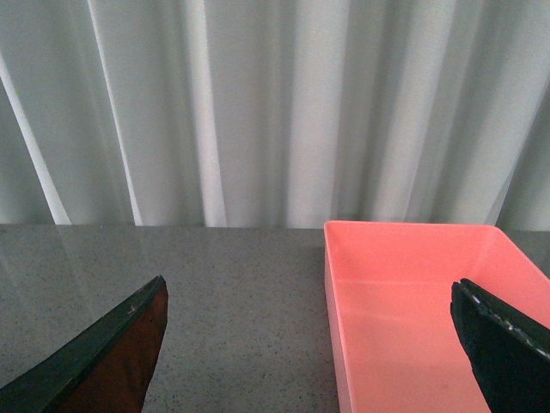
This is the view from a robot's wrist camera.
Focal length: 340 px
1. How far away from the viewer does the surface at 265,274 sit? I need it in m. No need to be exact.
Estimated at 0.56 metres.
2. Estimate the distance from the camera to the surface at 293,173. I need it in m. No need to be exact.
Looks like 0.63 metres.
3. From the camera's viewpoint, is the surface at 420,179 closer in than the surface at 345,362? Reply YES or NO.
NO
4. quick q: the surface at 110,181 under 0.9 metres from the cam? Reply YES or NO.
YES
